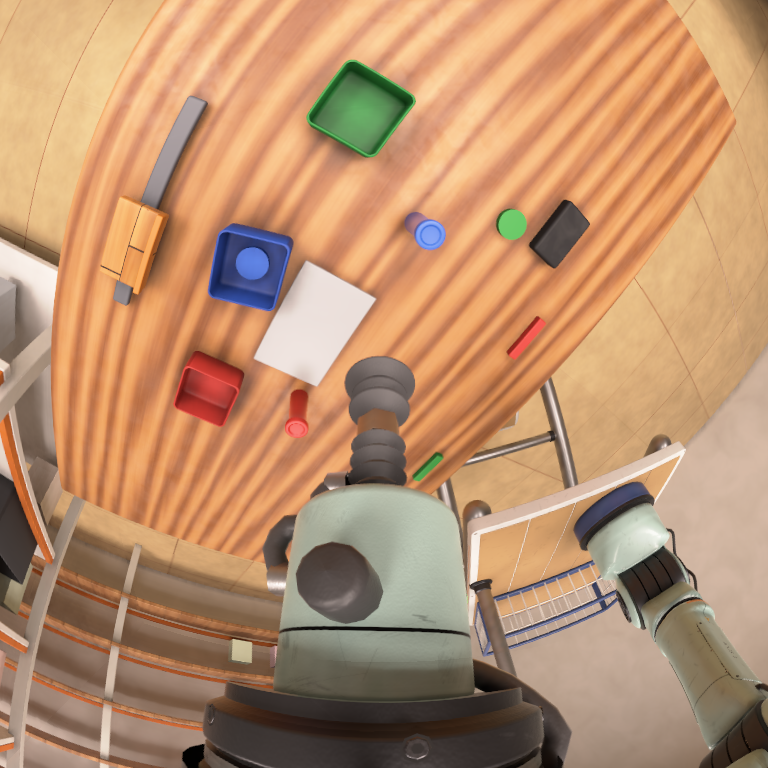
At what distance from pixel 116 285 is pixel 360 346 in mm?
377

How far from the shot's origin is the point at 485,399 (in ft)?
2.04

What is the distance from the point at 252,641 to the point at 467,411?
9.738 ft

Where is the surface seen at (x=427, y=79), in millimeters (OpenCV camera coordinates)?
(52, -366, 313)

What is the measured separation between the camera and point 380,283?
1.542 feet

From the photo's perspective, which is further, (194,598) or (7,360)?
(194,598)

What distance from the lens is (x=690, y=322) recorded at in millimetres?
1563

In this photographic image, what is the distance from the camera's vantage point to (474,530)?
0.51 metres

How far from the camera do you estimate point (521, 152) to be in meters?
0.38

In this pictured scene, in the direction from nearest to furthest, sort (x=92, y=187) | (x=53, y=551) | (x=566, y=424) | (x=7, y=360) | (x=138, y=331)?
(x=92, y=187), (x=138, y=331), (x=7, y=360), (x=53, y=551), (x=566, y=424)

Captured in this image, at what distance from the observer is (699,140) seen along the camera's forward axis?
1.129ft

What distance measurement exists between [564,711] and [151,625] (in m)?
3.83

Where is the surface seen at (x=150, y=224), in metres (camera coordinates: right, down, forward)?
(-0.284, -0.194, 0.336)

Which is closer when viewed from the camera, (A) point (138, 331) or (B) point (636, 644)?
(A) point (138, 331)

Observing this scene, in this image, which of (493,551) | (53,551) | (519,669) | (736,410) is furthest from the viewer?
(519,669)

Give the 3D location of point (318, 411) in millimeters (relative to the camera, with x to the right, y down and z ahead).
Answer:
(-110, 46, 586)

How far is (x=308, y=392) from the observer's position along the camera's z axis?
1.840 ft

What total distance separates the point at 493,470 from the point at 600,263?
1.72m

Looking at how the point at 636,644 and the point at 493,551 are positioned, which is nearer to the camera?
the point at 493,551

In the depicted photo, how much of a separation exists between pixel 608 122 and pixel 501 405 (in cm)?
52.7

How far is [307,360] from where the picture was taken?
515 mm

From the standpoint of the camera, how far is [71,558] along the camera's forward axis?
1.91 m

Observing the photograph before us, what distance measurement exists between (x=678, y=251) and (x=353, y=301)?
1.84 metres
